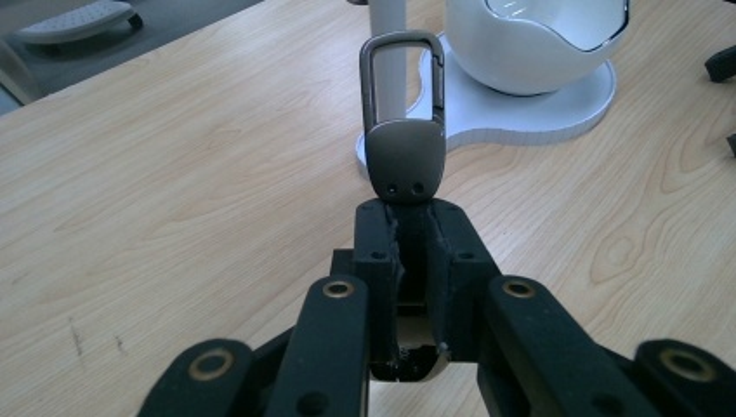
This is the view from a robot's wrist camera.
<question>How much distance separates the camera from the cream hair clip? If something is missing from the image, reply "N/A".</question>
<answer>N/A</answer>
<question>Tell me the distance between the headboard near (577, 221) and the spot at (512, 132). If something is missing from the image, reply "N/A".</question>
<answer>N/A</answer>
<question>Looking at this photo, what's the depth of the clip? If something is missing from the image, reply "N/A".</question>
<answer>10.7 cm.</answer>
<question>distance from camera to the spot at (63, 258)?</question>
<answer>26.5 cm.</answer>
